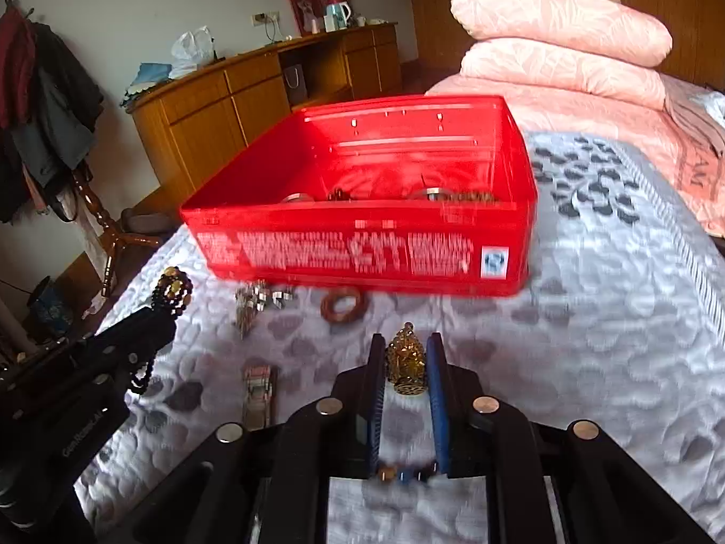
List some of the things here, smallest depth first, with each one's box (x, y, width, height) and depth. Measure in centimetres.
1. beaded bracelet: [377, 461, 62, 23], 12.5 cm
2. brown ring bangle: [320, 287, 49, 37], 19.8 cm
3. brown ring bangle: [407, 187, 49, 14], 27.6 cm
4. red plastic box: [181, 96, 356, 200], 28.2 cm
5. pink folded quilt: [461, 38, 205, 73], 77.0 cm
6. white plastic bag: [169, 26, 45, 54], 113.2 cm
7. wooden desk: [128, 23, 274, 187], 121.0 cm

